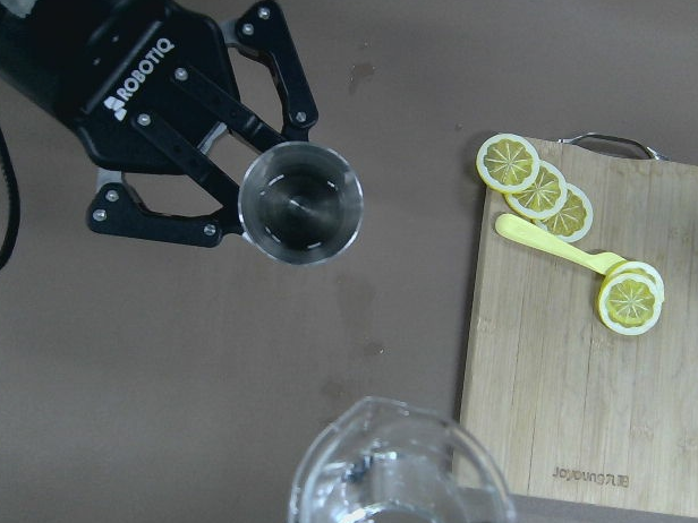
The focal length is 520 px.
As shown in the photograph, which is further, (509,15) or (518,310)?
(509,15)

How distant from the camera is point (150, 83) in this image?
233mm

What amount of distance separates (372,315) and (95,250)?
260mm

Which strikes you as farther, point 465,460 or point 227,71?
point 465,460

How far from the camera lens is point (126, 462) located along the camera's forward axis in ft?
1.500

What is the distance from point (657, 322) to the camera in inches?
19.26

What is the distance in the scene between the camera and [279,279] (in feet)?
1.595

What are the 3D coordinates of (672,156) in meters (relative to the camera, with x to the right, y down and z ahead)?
(0.326, -0.106, 0.528)

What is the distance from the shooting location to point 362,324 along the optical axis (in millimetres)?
487

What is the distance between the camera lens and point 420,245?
1.639 ft

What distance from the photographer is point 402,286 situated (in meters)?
0.494

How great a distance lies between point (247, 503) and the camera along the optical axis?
18.14 inches

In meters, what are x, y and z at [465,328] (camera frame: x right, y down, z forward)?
(0.109, 0.063, 0.493)

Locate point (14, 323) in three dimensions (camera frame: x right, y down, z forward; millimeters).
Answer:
(-298, 55, 464)

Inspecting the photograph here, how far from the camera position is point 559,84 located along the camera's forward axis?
1.735 ft

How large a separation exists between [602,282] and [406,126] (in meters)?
0.237

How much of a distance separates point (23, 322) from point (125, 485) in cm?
17.0

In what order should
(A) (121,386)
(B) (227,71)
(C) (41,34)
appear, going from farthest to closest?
(A) (121,386), (B) (227,71), (C) (41,34)

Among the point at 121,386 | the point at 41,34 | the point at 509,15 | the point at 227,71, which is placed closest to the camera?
the point at 41,34

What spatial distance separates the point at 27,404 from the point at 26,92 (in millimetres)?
338

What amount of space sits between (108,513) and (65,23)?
407 mm

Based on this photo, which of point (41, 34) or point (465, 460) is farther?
point (465, 460)

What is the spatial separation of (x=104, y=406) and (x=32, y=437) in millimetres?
66
